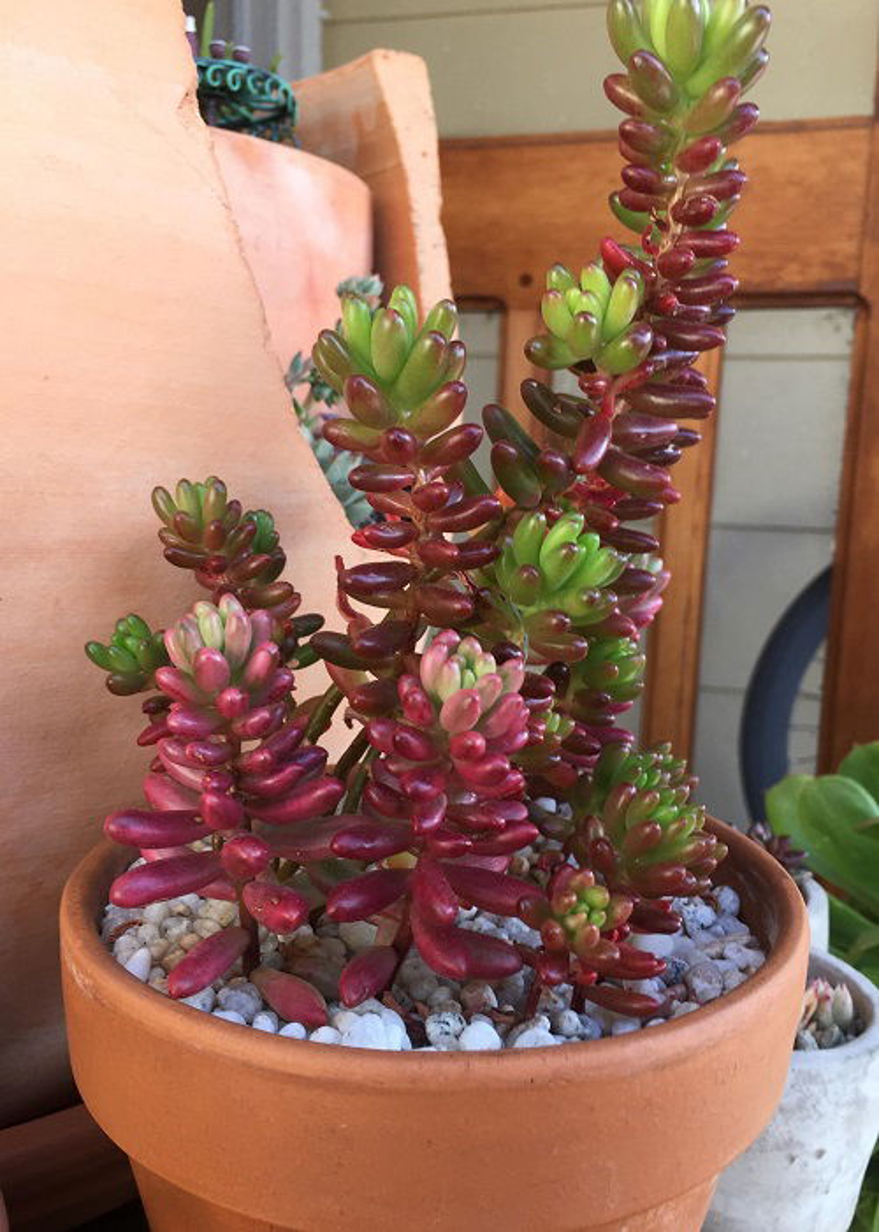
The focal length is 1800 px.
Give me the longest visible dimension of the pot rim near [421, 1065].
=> 14.0 centimeters.
